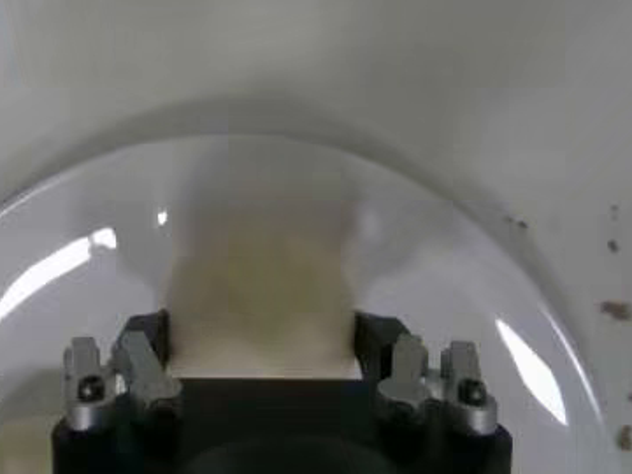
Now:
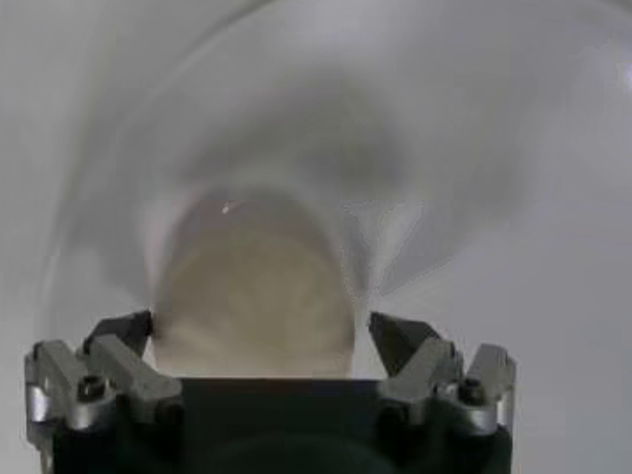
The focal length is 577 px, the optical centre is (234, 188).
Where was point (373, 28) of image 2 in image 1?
[121, 200]
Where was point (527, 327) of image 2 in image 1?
hidden
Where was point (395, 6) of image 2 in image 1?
[138, 177]
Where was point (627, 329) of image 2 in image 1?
hidden
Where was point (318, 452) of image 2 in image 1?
on the gripper
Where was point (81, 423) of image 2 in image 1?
on the gripper
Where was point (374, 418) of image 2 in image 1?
on the gripper
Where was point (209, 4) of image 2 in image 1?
out of view
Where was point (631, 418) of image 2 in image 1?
out of view
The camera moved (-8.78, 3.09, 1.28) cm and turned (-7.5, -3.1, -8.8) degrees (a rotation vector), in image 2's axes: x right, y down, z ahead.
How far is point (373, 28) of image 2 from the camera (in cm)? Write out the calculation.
Match in image 1: (121, 200)
Lens distortion: small
Corrected for the turn = (121, 200) rotated by (7.5, 3.1, 8.8) degrees = (158, 110)
Parallax in x = 158 - 373 = -215 px
Pixels from centre = 158 - 234 = -76 px
Depth = (focal length * move right - pixels from centre * move ahead) / parallax = (577 * (-8.78) - (-76) * 1.28) / (-215) = (-5066.06 - (-97.28)) / (-215) = -4968.78 / (-215) = 23.1 cm
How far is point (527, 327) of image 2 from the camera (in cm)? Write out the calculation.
Match in image 1: hidden, so can't triangulate
Estimated depth ~ 24.7 cm
